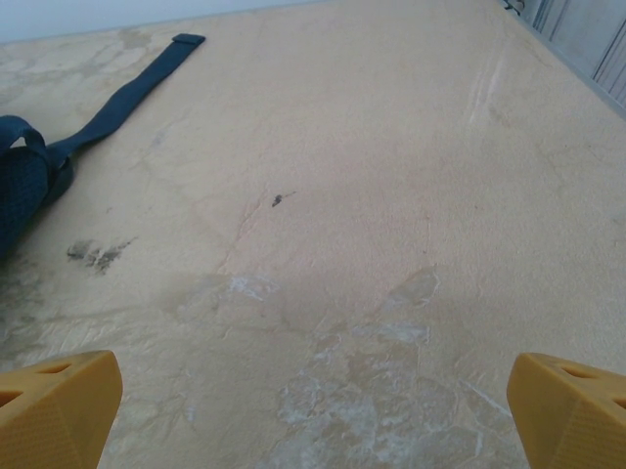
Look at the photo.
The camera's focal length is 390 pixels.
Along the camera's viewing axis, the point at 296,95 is 27.5 centimeters out.
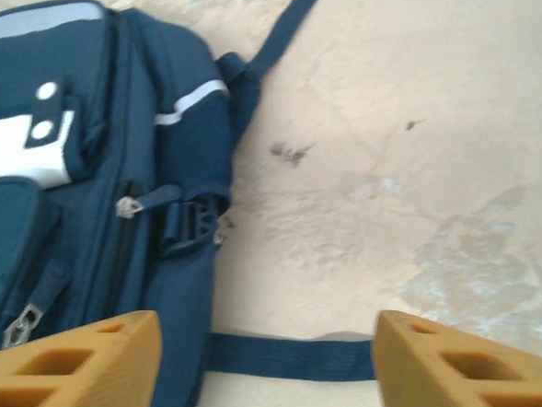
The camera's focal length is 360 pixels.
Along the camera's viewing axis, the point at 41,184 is 22.2 centimeters out.
